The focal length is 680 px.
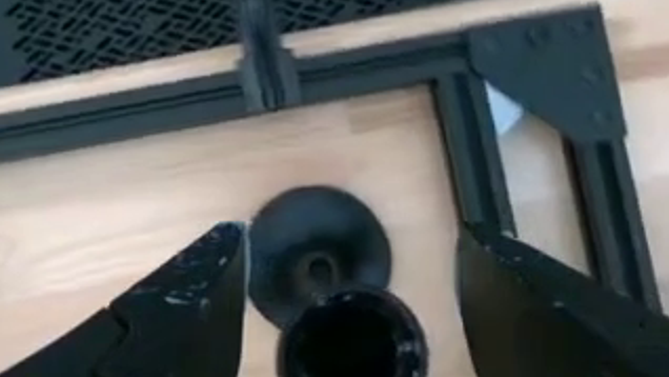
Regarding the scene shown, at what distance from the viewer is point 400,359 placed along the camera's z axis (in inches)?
6.18

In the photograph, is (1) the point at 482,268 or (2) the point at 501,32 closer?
(1) the point at 482,268

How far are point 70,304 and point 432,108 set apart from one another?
0.627ft

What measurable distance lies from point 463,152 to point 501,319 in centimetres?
22.5

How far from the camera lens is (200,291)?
7.9 cm

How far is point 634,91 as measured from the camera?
1.064 ft

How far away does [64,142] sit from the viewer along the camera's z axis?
0.981 ft

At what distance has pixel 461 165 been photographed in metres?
0.31

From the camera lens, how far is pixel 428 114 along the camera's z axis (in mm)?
323

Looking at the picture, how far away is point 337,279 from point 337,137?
65 millimetres

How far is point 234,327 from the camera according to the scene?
0.10 m

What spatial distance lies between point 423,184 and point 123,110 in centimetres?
14.2

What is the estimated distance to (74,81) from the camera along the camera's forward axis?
0.32 meters

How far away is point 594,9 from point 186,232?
0.691 ft

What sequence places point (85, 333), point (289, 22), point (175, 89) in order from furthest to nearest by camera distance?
point (289, 22) > point (175, 89) > point (85, 333)

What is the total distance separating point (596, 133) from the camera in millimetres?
310

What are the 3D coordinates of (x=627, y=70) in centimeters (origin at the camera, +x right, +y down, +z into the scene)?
(13.6, -5.5, 32.4)

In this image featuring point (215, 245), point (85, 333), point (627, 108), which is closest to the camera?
point (85, 333)

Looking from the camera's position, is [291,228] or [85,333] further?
[291,228]

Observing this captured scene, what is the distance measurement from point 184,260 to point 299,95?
0.707 feet

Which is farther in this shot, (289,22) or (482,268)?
(289,22)

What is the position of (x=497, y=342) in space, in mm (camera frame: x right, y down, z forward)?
(21, 20, 93)

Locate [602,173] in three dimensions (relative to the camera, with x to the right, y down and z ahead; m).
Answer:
(0.119, -0.007, 0.316)
